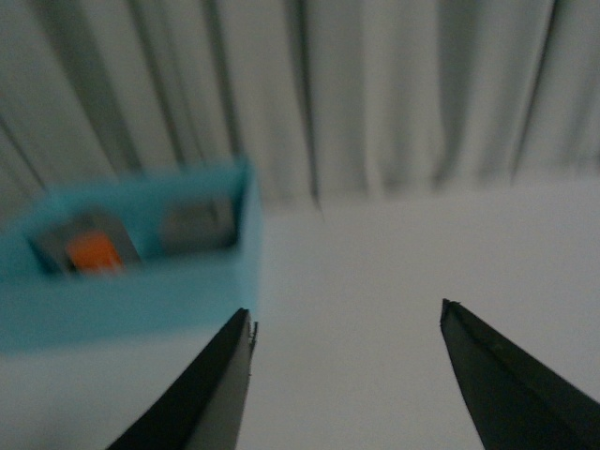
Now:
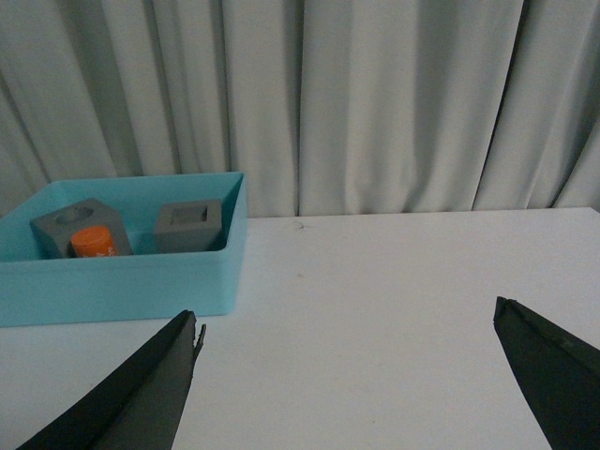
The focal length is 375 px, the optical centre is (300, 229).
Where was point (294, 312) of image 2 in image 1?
[323, 312]
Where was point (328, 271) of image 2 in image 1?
[355, 262]
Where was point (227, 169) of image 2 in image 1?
[234, 157]
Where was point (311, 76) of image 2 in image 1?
[317, 45]
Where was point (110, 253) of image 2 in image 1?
[113, 263]
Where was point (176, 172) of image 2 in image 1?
[179, 168]
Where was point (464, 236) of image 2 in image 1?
[502, 209]
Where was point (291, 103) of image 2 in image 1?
[296, 79]
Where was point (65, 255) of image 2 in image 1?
[65, 270]
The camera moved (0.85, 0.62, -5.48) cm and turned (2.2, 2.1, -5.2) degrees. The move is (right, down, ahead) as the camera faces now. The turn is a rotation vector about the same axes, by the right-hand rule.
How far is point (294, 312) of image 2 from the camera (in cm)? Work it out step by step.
In image 1: (323, 312)
Lens distortion: small
Corrected for the turn = (323, 312) rotated by (-2.2, -2.1, 5.2) degrees = (301, 328)
Parallax in y = 328 - 312 = 16 px
Pixels from centre = 328 - 229 = 99 px
Depth = (focal length · move down - pixels from centre · move ahead) / parallax = (375 · 0.62 - 99 · (-5.48)) / 16 = (232.5 - (-542.52)) / 16 = 775.02 / 16 = 48.4 cm
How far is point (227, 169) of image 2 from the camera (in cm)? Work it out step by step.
In image 1: (234, 157)
Lens distortion: small
Corrected for the turn = (234, 157) rotated by (-2.2, -2.1, 5.2) degrees = (226, 165)
Parallax in y = 165 - 169 = -4 px, too small to triangulate
Estimated depth ≈ 64.1 cm
